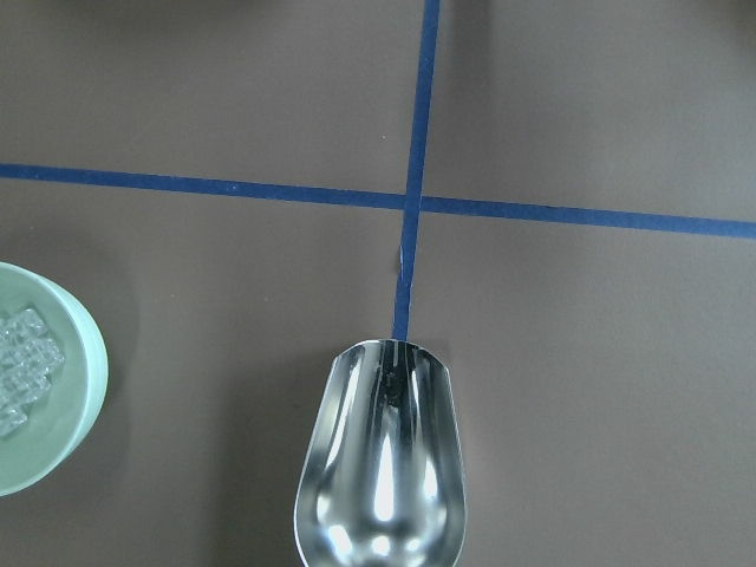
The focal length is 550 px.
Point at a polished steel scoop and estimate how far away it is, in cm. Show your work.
Position in the image: (382, 484)
Opposite edges: (307, 453), (460, 453)
Apparent size = 460 - 307 = 153 px
Real size ≈ 9.2 cm
Depth = focal length · real size / apparent size = 550 · 9.2 / 153 = 33.1 cm
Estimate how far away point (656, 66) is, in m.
0.347
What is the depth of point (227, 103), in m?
0.367
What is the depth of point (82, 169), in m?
0.373
